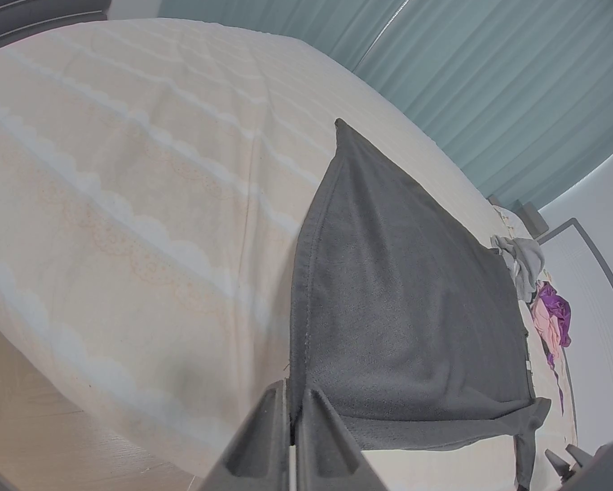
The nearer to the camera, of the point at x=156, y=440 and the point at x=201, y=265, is the point at x=156, y=440.
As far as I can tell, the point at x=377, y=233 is 8.7 inches from the camera.
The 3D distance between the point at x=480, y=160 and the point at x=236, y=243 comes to 74.8 inches.
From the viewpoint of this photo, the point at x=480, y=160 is 55.3 inches away.
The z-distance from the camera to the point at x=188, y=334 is 4.1 inches.
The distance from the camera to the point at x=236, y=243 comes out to 5.9 inches.
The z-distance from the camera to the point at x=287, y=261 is 6.4 inches.
